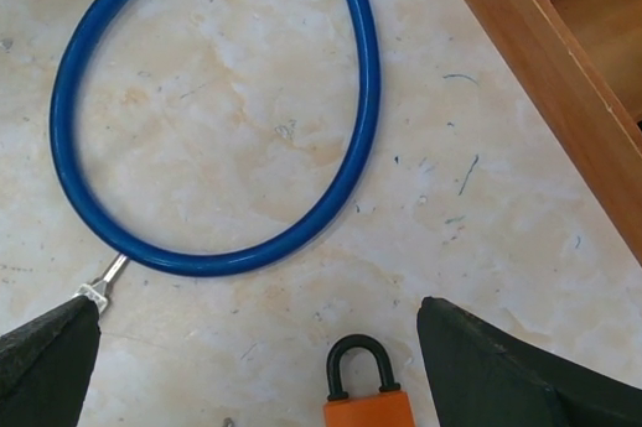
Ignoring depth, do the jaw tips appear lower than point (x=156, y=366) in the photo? No.
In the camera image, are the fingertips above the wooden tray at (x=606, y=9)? No.
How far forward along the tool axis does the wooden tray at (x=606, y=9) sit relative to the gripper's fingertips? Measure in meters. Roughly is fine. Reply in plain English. Along the tool axis, the wooden tray at (x=606, y=9) sits beyond the tool tip by 0.20 m.
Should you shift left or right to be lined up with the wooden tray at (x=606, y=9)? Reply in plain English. Relative to the end effector, the wooden tray at (x=606, y=9) falls on the right.
